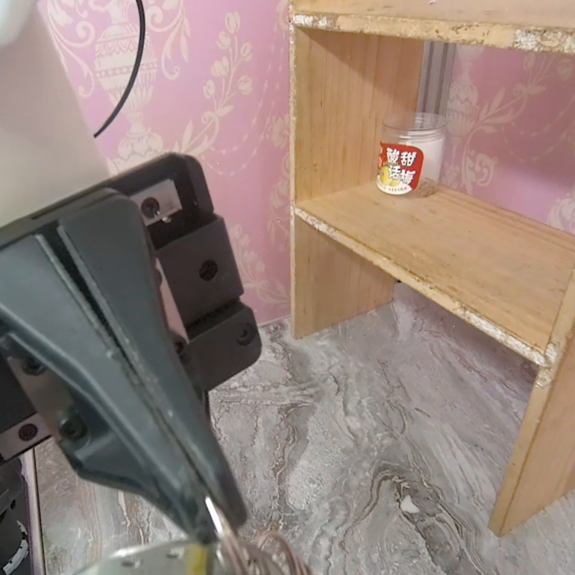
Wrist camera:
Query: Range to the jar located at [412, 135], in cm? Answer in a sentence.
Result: The distance from the camera to the jar located at [412, 135] is 64.0 centimetres.
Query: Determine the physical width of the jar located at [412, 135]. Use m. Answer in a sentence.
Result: The jar located at [412, 135] is roughly 0.084 metres across.
